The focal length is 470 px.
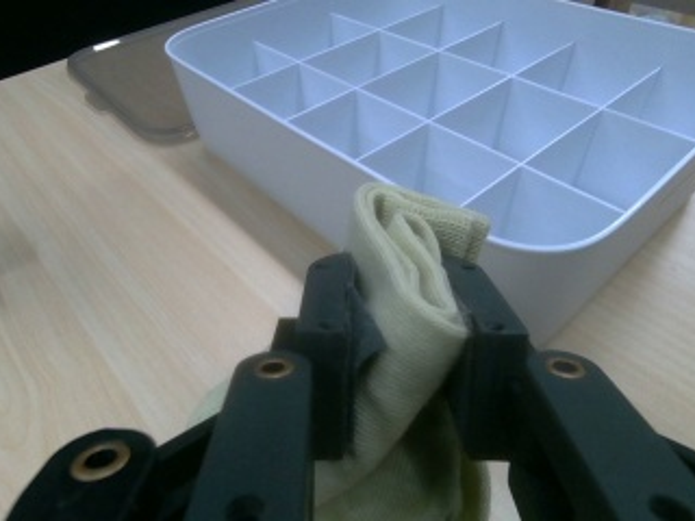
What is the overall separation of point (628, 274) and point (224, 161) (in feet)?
0.88

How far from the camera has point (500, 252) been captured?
16.7 centimetres

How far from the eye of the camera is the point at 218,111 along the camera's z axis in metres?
0.29

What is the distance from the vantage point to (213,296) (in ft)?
0.86

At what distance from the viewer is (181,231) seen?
0.988ft

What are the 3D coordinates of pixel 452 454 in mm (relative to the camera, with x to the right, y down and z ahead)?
(21, 38, 92)

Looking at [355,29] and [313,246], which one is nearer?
[313,246]

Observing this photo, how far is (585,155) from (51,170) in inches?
14.73

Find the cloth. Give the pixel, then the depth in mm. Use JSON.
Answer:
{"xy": [409, 285], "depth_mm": 85}

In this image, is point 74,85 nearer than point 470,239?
No

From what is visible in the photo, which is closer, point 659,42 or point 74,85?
point 659,42

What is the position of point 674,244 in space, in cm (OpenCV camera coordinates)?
(18.9, -0.9, 27.2)

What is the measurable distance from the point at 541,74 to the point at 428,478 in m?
0.31

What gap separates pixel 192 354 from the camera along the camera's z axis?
238 millimetres

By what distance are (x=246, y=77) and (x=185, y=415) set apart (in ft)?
0.88

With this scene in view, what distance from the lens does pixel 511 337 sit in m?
0.07

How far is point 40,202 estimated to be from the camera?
328 mm

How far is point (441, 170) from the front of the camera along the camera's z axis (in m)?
0.28
